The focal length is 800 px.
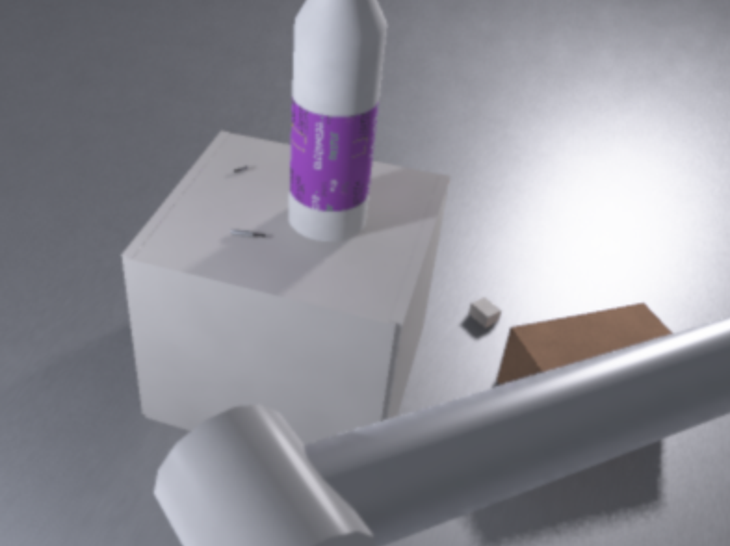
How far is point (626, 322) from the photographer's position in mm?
1061

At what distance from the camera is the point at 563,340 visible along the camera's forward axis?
1.024 metres

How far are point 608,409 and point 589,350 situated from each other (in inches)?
26.33

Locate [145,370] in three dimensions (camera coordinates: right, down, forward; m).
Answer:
(-0.260, 0.115, 0.929)

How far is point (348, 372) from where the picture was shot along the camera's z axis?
84.1cm

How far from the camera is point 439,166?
4.897 ft

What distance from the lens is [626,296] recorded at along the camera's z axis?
1254 millimetres

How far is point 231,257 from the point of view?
83.9cm

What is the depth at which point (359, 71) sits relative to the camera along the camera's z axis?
29.51 inches

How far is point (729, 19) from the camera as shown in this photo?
7.018 feet

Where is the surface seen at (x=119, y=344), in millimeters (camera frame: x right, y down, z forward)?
(-339, 99, 1076)

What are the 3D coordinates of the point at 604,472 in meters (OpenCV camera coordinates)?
(0.278, 0.235, 1.000)

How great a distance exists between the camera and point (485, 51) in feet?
6.220
